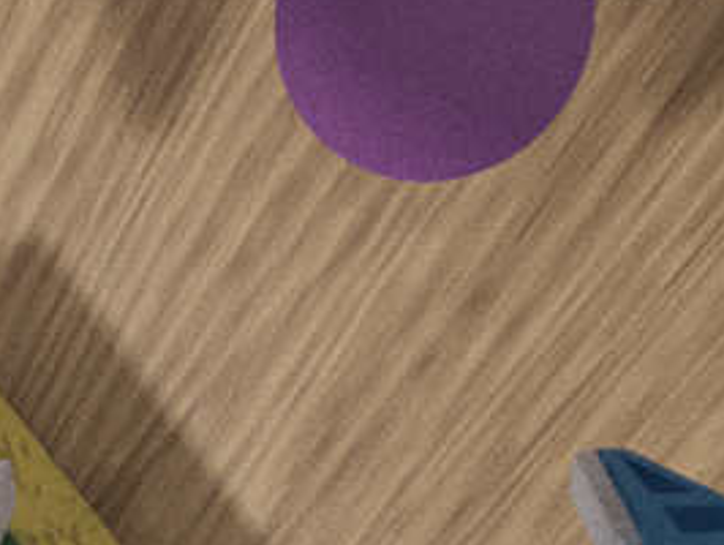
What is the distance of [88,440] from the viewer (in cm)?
14.6

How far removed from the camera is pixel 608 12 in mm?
127

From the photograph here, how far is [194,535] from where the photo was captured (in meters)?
0.154

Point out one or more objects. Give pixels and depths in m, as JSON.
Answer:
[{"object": "cylinder", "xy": [431, 17], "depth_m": 0.103}]

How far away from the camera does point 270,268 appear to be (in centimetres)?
13.7

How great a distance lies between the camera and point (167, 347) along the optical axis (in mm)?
141

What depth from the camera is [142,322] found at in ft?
0.456

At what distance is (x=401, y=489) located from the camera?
6.05 inches

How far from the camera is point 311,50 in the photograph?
104 mm
